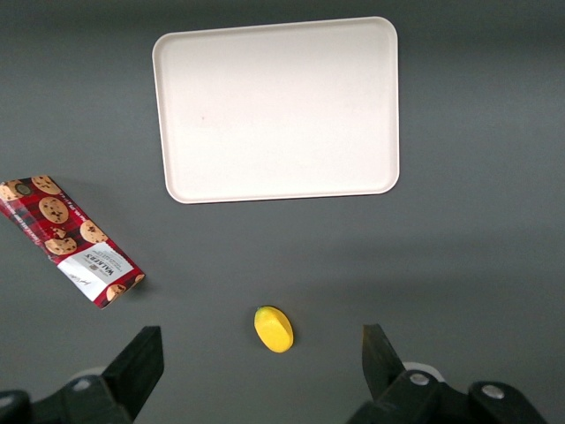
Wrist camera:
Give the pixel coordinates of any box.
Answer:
[66, 239]
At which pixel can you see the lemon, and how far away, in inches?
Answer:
[274, 329], 21.9 in
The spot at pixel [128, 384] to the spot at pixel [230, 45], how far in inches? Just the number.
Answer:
20.8
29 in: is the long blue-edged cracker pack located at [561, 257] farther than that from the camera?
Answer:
Not in frame
